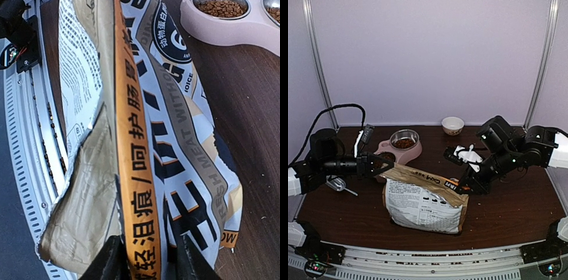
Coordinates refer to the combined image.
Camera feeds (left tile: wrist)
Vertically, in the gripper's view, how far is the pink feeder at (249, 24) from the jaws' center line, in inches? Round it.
6 up
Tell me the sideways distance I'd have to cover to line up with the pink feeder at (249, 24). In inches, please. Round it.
7 to the right
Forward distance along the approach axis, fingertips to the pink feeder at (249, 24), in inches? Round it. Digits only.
11
